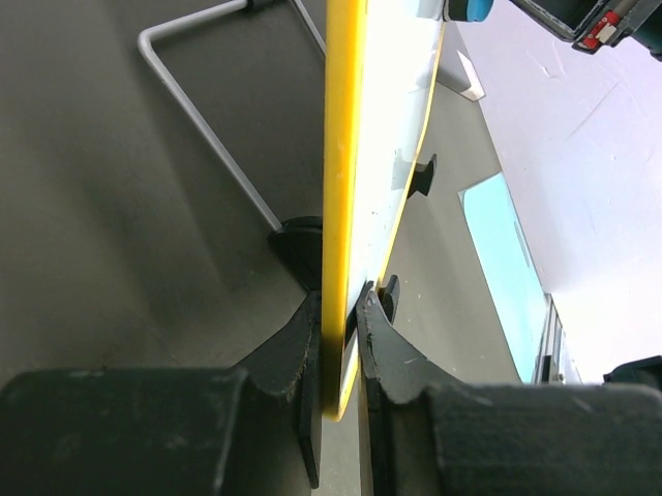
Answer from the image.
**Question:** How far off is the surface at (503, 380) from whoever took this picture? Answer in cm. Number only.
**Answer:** 42.9

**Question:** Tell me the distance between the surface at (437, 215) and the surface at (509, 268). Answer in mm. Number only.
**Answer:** 247

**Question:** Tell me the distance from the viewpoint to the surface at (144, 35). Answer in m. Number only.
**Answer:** 0.163

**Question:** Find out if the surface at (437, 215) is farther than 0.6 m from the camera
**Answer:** No.

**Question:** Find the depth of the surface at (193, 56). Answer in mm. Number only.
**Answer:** 184

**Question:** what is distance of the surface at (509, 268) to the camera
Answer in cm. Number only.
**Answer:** 57.6

